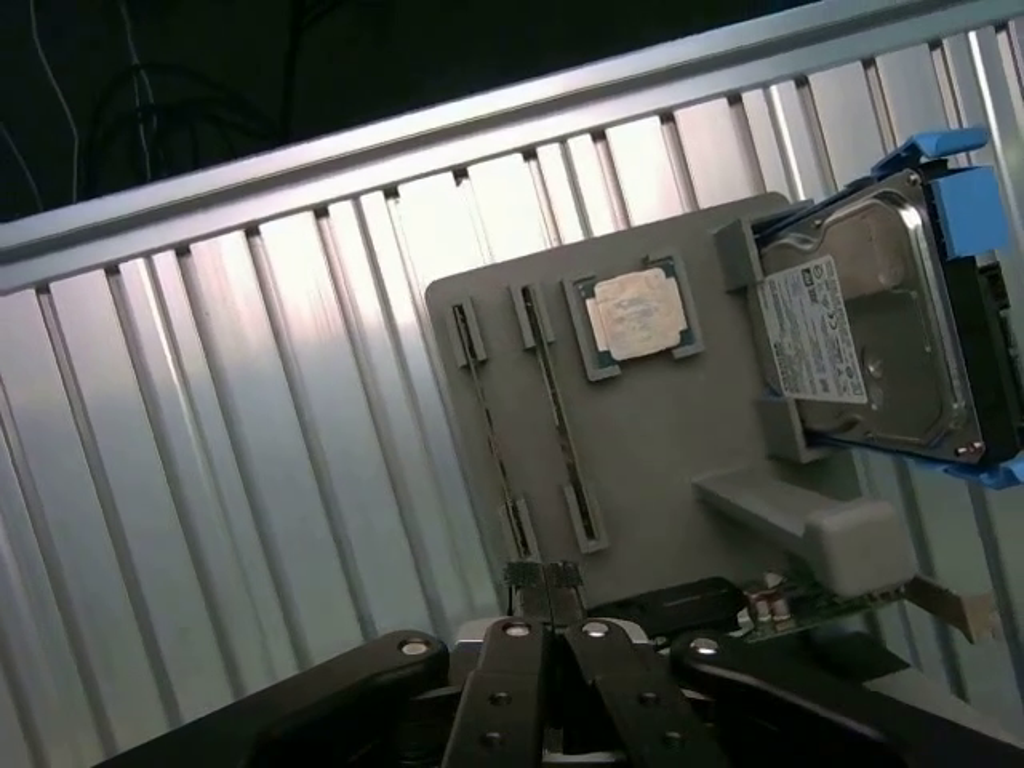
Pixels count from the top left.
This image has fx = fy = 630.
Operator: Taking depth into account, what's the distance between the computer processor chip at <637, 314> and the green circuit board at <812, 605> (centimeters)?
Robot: 16.1
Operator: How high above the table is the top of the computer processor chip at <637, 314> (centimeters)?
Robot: 2.3
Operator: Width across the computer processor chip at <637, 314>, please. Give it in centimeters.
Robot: 4.8
